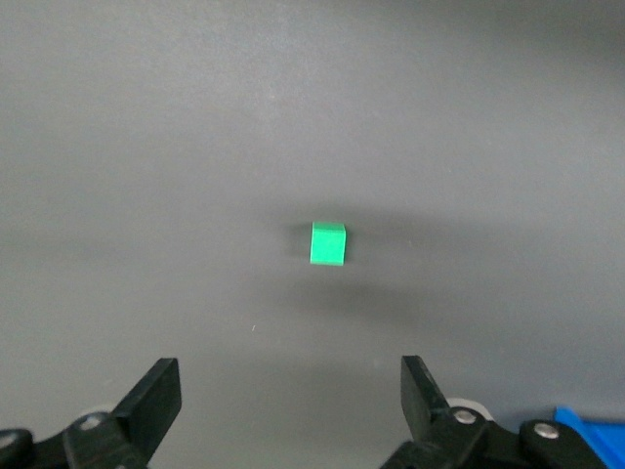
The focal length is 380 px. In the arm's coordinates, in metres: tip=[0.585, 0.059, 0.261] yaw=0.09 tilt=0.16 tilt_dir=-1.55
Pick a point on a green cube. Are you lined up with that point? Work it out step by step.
Green cube: at (328, 234)
Going straight down, the gripper lands at: (308, 235)
Error right in the picture ~ 0.022 m
Error up in the picture ~ 0.006 m
Picture right, in the arm's axes = (cos(yaw), sin(yaw)) = (cos(0.09), sin(0.09)) = (0.996, 0.090)
Picture up, in the arm's axes = (-sin(yaw), cos(yaw)) = (-0.090, 0.996)
Move = error right * picture right + error up * picture up = 0.022 * (0.996, 0.090) + 0.006 * (-0.090, 0.996) = (0.021, 0.008) m
Goal = tip + move = (0.585, 0.059) + (0.021, 0.008) = (0.606, 0.067) m
Distance to move = sqrt(0.021**2 + 0.008**2) = 0.022 m
Lined up (within 0.02 m)? 0.022 >= 0.02, so no
